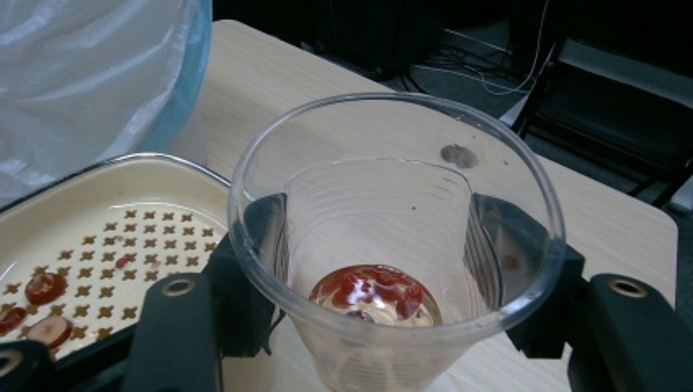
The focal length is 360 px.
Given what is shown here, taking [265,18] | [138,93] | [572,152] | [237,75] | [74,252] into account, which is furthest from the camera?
[265,18]

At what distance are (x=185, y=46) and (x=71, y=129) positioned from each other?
10.0 centimetres

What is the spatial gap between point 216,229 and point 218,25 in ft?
1.966

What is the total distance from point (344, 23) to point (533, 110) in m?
1.081

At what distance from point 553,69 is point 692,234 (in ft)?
2.756

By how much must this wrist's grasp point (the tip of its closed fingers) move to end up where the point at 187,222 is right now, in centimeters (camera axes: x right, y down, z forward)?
(-10.4, 1.0, 10.1)

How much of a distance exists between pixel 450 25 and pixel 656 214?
6.773 ft

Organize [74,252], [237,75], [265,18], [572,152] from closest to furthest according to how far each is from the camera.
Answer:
1. [74,252]
2. [237,75]
3. [572,152]
4. [265,18]

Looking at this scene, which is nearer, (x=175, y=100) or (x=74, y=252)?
(x=74, y=252)

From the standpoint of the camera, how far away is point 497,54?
214.2 cm

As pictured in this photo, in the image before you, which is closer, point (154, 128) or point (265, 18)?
point (154, 128)

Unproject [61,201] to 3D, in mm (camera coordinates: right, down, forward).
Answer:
(-157, 3, 194)

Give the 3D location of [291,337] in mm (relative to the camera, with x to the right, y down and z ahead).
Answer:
(-42, 109, 273)

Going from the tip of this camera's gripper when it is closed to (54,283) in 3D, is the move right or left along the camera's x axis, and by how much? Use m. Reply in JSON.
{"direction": "left", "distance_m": 0.151}

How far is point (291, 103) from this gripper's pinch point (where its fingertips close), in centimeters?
42.5

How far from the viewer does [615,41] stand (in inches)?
33.87

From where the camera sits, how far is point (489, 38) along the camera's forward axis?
211.4cm

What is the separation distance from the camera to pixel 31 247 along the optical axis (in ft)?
0.613

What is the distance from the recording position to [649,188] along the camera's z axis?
1.222m

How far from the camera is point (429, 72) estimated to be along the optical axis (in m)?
2.011

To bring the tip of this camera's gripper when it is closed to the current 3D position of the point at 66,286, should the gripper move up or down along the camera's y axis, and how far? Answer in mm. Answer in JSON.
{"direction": "down", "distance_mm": 39}

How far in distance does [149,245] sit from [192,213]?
0.030 metres

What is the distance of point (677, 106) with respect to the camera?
1.092 metres

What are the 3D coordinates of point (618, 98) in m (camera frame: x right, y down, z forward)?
(0.849, -0.302, 1.097)

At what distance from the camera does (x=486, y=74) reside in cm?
207.3

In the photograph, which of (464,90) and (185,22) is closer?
(185,22)

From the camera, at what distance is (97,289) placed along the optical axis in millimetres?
178
